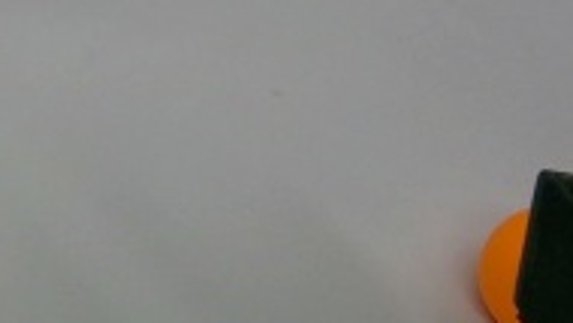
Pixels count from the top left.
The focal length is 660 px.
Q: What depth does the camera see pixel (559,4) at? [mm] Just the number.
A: 310
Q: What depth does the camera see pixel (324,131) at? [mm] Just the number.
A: 239
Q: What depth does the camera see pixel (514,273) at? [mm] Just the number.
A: 195
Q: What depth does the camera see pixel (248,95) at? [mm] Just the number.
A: 243
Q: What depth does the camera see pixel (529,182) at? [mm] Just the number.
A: 243
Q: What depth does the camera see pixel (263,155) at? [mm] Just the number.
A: 228
